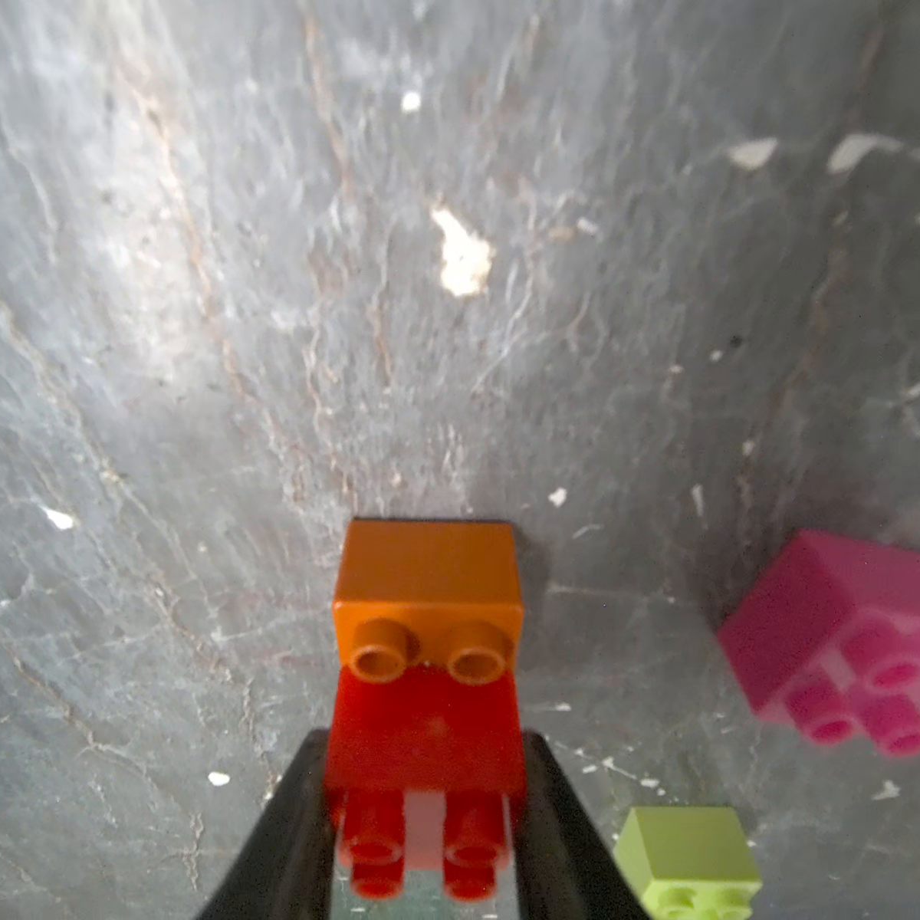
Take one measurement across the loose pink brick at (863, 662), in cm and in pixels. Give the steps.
True size ~ 3.5 cm
Opposite edges: (845, 740), (891, 546)
Apparent size = sqrt((891 - 845)**2 + (740 - 546)**2) = 199 px
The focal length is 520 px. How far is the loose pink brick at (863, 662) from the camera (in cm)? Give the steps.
Distance from the camera = focal length * true size / apparent size = 520 * 3.5 / 199 = 9.1 cm
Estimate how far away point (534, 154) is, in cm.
6.6
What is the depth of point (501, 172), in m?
0.068
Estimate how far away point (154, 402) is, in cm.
8.7
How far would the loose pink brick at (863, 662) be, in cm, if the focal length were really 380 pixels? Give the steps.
Distance from the camera = focal length * true size / apparent size = 380 * 3.5 / 199 = 6.7 cm
